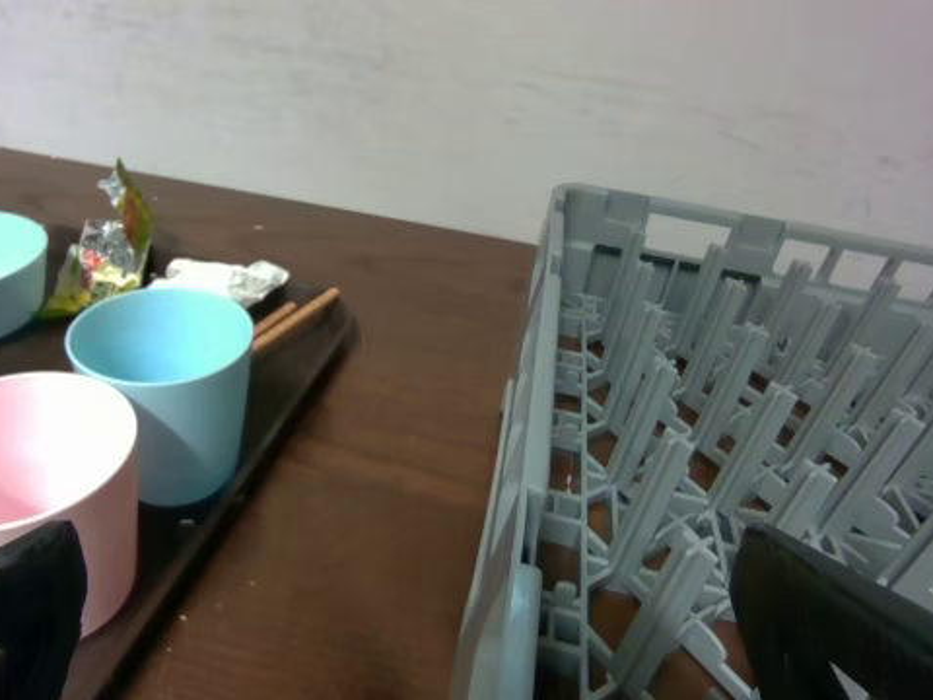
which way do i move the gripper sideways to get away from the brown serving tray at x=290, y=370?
right
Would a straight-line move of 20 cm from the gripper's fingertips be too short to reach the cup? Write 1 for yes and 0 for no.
1
